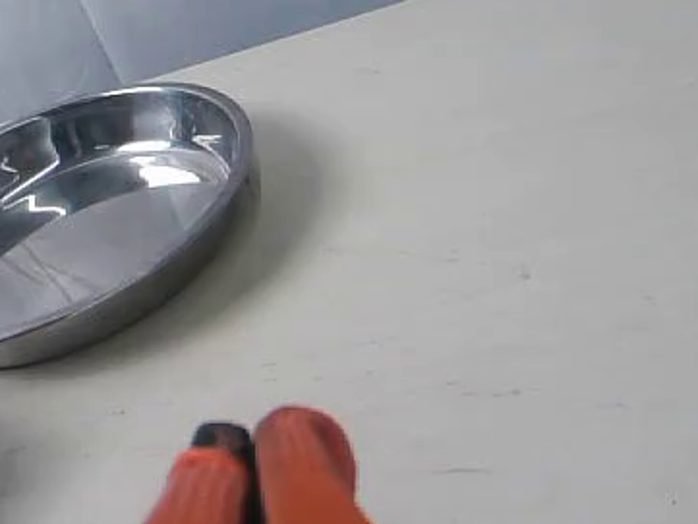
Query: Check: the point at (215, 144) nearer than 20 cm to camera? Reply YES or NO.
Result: NO
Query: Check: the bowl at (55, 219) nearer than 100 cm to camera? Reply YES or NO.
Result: YES
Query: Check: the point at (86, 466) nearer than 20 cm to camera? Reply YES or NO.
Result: NO
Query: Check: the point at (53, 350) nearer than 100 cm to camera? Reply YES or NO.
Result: YES
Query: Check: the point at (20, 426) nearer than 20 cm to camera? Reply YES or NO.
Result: NO
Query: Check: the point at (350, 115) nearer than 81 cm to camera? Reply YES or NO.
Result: YES
